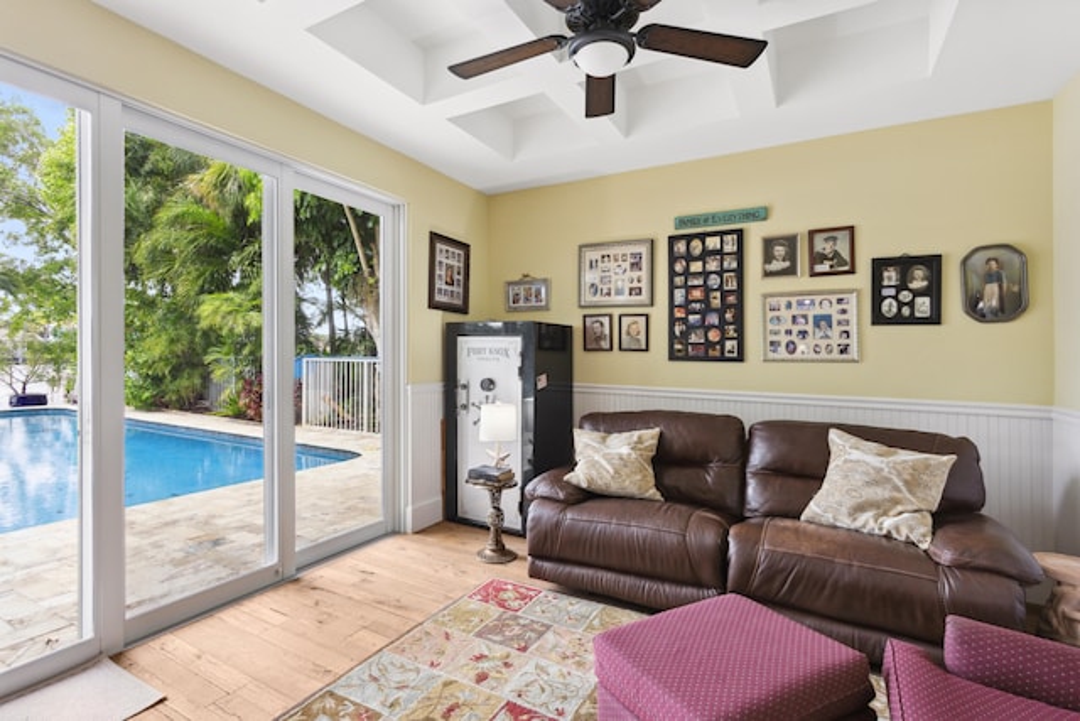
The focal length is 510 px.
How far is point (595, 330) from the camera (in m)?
4.04
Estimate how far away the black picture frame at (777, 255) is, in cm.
339.6
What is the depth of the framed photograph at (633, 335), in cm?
390.0
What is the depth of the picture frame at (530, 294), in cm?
434.8
